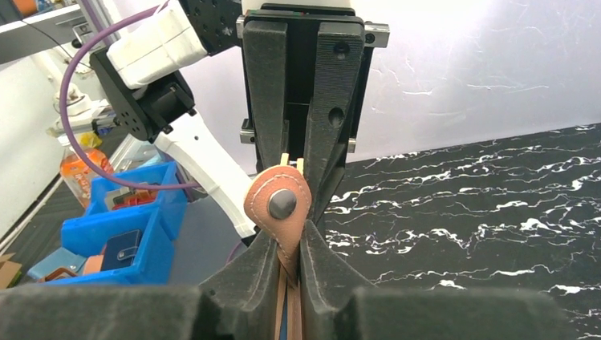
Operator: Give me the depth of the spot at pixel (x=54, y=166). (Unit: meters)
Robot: 2.563 meters
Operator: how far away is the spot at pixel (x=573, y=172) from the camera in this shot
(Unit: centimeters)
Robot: 67.0 centimeters
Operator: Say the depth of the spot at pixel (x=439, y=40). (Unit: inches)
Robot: 26.5 inches
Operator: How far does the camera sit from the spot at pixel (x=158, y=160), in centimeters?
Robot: 83.8 centimeters
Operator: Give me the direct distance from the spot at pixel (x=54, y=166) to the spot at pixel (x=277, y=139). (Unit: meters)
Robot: 3.006 meters
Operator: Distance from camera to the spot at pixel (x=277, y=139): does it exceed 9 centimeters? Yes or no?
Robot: Yes
